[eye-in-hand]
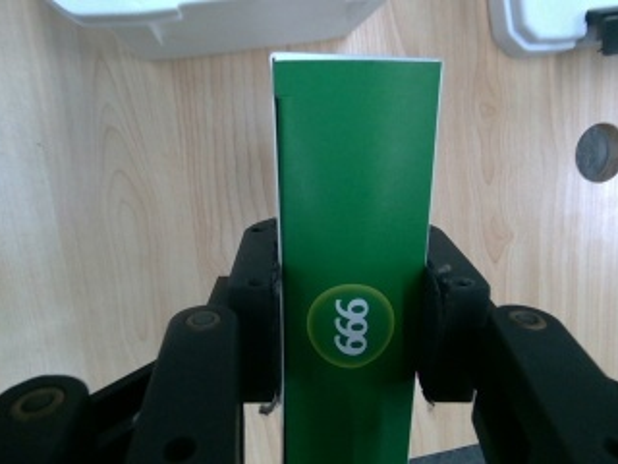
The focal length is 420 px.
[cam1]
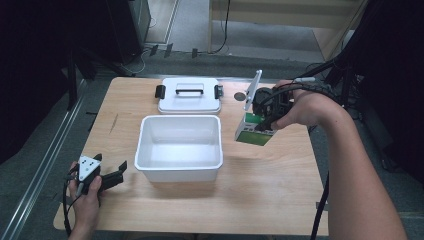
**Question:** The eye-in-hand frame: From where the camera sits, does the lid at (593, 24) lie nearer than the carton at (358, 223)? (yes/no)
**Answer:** No

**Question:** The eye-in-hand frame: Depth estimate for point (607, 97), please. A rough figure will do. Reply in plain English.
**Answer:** Point (607, 97) sits about 34 centimetres away.

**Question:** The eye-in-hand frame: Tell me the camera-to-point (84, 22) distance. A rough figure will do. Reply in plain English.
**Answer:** Roughly 17 centimetres.

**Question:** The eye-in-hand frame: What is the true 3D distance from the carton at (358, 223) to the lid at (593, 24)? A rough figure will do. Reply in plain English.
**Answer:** Around 32 centimetres, point to point.

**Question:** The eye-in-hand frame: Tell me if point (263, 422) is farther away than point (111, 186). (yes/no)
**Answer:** Yes

